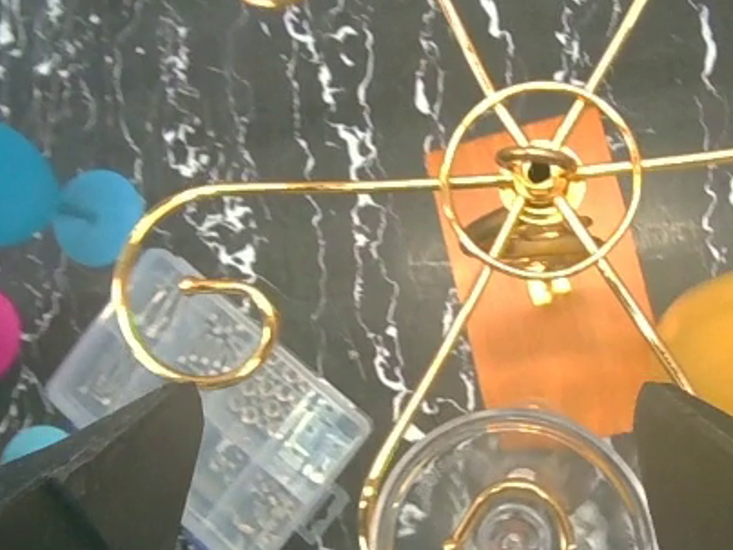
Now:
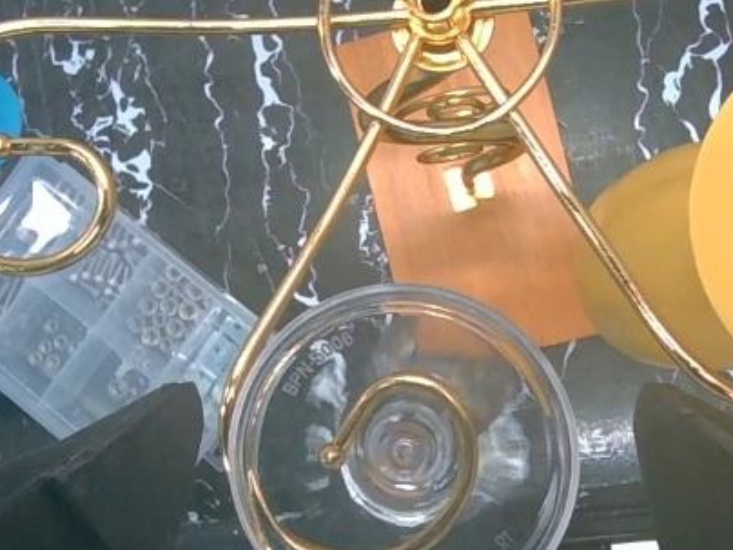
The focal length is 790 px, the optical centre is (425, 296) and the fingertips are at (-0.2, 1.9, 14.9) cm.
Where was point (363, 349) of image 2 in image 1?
[475, 458]
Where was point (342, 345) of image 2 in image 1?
[459, 456]
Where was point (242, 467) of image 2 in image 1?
out of view
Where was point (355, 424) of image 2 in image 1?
[471, 522]
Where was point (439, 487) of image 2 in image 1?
out of view
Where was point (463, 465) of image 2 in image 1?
out of view
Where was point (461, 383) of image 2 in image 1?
[555, 484]
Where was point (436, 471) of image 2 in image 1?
out of view
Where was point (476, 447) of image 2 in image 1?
[568, 538]
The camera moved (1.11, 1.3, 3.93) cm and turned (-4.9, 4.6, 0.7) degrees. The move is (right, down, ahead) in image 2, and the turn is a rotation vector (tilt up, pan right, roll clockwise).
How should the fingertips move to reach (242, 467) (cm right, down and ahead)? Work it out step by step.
In image 1: out of view, so can't triangulate
Depth ≈ 15.9 cm
Right of the camera = (x - centre x) * depth / focal length = (242 - 425) * 15.9 / 790 = -3.7 cm
Down from the camera = (y - centre y) * depth / focal length = (467 - 296) * 15.9 / 790 = 3.4 cm
From the fingertips = (right, down, depth) - fingertips = (-3.7, 3.4, 15.9) - (-0.2, 1.9, 14.9) = (-3.5, 1.5, 1.0) cm
If I closed now, would that point be between the fingertips? maybe
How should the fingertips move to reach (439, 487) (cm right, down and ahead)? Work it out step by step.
In image 1: out of view, so can't triangulate
Depth ≈ 16.2 cm
Right of the camera = (x - centre x) * depth / focal length = (439 - 425) * 16.2 / 790 = 0.3 cm
Down from the camera = (y - centre y) * depth / focal length = (487 - 296) * 16.2 / 790 = 3.9 cm
From the fingertips = (right, down, depth) - fingertips = (0.3, 3.9, 16.2) - (-0.2, 1.9, 14.9) = (0.5, 2.0, 1.3) cm
If I closed now, would that point be between the fingertips? no
